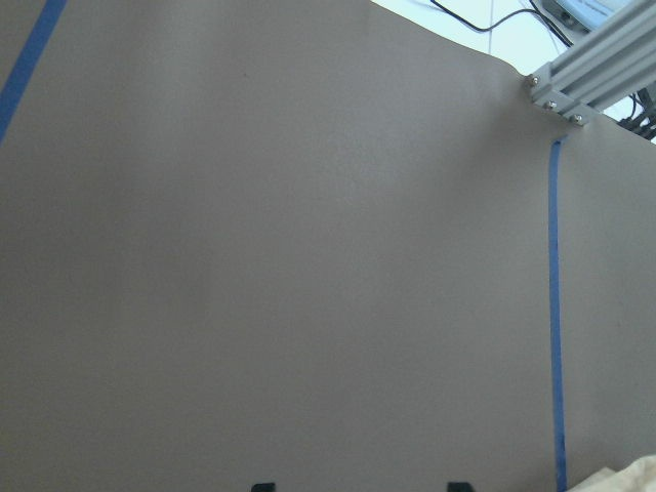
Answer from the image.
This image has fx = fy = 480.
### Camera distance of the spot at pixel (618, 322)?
403 mm.

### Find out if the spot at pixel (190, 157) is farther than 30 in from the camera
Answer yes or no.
No.

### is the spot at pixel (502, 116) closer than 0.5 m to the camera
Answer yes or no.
Yes.

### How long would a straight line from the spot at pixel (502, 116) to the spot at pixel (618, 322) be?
202 mm.

